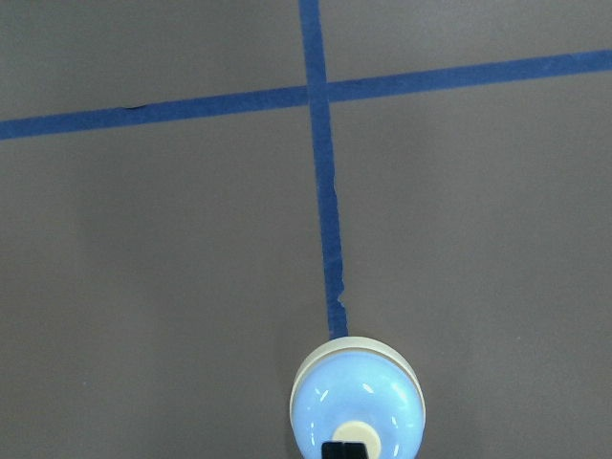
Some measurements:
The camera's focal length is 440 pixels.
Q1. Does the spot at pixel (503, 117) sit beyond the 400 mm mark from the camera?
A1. no

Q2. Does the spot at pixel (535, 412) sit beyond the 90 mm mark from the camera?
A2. yes

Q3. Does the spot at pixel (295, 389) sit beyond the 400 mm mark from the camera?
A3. no

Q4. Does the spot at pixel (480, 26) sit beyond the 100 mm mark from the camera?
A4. yes

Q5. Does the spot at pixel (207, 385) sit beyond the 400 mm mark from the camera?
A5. no

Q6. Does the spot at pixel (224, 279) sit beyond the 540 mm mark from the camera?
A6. no

